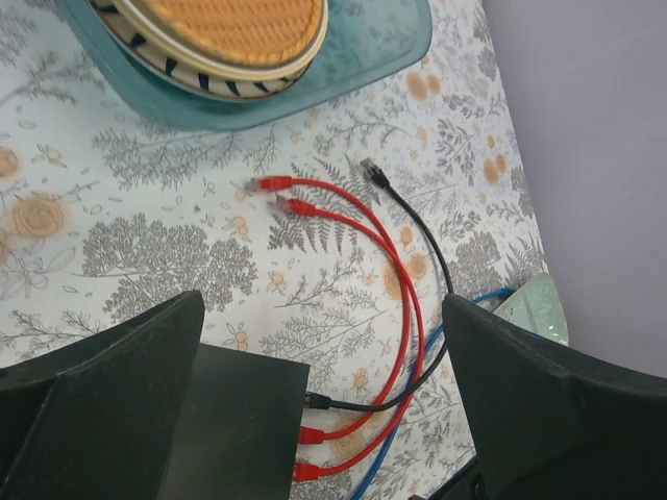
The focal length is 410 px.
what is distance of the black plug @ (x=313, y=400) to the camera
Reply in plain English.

346 mm from the camera.

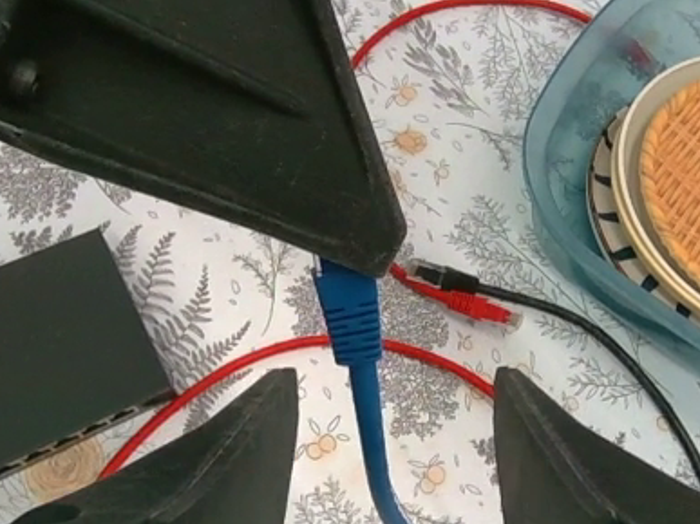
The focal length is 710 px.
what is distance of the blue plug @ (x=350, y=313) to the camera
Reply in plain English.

154 mm from the camera.

